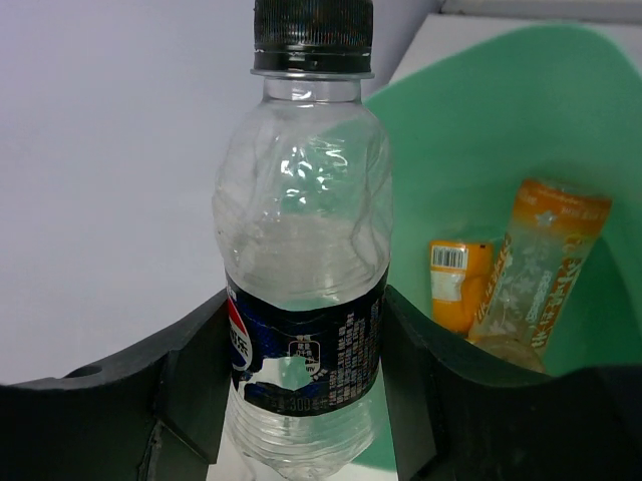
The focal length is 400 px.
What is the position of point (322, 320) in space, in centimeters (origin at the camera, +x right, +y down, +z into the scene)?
(0.0, 2.1, 10.7)

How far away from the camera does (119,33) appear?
0.38m

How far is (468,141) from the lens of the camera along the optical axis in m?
0.29

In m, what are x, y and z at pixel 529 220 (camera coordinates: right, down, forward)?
(0.153, -0.017, 0.293)

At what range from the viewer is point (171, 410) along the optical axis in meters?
0.08

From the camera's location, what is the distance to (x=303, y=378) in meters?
0.11

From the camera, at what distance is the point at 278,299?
0.11 meters

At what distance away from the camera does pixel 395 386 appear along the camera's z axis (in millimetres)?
112

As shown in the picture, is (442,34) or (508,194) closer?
(508,194)

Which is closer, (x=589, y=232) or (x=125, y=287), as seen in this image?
(x=589, y=232)

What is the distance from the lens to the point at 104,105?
0.40 meters

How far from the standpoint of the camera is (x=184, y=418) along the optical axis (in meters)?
0.09

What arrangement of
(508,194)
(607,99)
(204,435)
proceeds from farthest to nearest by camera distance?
(508,194) > (607,99) > (204,435)

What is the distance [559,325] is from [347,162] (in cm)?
34.1

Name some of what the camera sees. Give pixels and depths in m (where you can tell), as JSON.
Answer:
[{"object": "bin", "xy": [480, 140], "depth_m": 0.287}, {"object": "clear bottle", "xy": [306, 281]}]

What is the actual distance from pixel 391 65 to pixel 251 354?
0.58 meters

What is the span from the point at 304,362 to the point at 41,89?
1.299 ft

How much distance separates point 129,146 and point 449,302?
0.37m
